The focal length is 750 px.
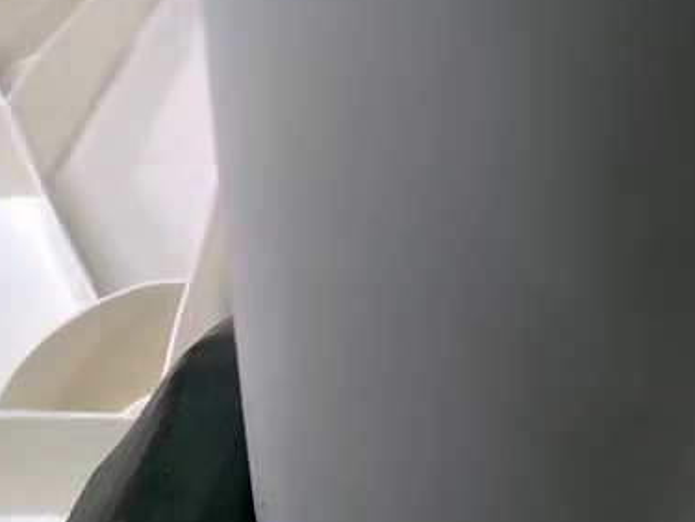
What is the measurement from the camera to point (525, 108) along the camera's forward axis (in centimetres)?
4.3

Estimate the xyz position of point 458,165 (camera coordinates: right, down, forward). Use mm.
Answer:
(7, -6, 46)

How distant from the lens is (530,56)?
0.042 meters

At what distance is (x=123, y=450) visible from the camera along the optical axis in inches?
2.49

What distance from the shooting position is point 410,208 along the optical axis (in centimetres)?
4.8

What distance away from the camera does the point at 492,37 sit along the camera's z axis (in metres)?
0.042

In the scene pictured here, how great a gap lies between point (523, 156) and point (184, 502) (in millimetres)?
36

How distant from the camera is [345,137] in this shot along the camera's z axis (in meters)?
0.048

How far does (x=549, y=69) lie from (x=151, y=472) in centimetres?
4.2

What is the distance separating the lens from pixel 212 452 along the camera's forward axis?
61mm

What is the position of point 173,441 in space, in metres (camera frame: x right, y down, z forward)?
(-0.014, 0.015, 0.062)

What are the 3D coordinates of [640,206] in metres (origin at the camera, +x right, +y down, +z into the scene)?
(0.018, -0.003, 0.046)

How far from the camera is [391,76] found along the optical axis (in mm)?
45

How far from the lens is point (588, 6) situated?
0.131 ft
